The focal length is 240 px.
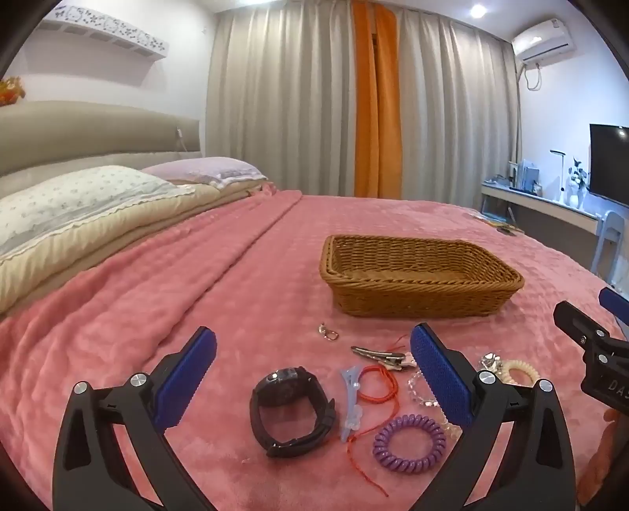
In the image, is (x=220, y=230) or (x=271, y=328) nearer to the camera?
(x=271, y=328)

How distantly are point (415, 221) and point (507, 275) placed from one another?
588mm

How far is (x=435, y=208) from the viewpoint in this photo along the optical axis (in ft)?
3.788

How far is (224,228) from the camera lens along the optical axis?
634mm

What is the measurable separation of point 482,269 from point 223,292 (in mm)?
420

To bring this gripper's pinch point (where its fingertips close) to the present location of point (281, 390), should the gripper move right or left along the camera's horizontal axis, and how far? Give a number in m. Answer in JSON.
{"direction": "left", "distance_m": 0.024}

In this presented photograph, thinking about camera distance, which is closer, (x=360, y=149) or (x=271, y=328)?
(x=271, y=328)

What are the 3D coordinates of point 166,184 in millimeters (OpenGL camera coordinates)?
(-418, 212, -567)

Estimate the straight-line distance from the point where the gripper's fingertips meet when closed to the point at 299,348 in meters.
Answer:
0.121

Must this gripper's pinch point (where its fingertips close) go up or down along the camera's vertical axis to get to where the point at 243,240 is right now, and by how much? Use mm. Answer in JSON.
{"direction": "up", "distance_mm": 79}

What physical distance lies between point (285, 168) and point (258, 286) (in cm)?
183.3

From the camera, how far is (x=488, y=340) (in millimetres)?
226

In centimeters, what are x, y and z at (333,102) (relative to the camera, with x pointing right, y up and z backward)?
(16.5, 132.6, -171.6)

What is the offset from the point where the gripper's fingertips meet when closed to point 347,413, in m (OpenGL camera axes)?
(0.027, -0.086, -0.031)

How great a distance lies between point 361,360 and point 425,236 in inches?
20.28

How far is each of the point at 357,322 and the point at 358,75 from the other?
2.165 meters

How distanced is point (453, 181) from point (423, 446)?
7.406 feet

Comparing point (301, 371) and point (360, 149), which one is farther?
point (360, 149)

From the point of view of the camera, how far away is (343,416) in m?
0.160

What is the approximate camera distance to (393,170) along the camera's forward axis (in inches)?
75.03

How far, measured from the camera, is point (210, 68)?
1.658 m

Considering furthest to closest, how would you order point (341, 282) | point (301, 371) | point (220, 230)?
point (220, 230) → point (341, 282) → point (301, 371)

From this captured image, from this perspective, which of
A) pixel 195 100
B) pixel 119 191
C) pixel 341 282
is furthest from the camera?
pixel 195 100

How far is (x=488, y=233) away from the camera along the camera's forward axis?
2.394 ft

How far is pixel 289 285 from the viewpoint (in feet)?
1.208

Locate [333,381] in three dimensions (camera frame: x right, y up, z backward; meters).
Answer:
(0.017, -0.108, -0.196)

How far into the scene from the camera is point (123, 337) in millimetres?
193
